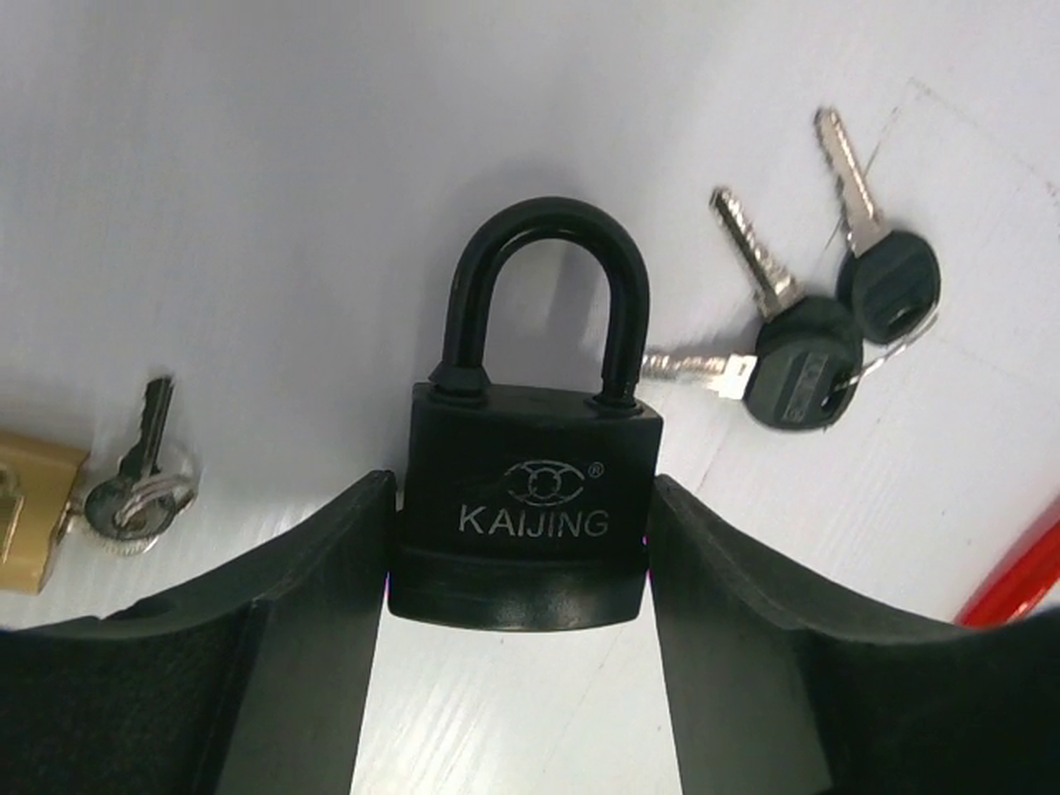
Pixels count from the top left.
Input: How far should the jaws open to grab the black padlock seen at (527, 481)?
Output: Approx. 0.050 m
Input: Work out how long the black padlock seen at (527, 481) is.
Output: Approx. 0.085 m
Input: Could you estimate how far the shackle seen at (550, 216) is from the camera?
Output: Approx. 0.124 m
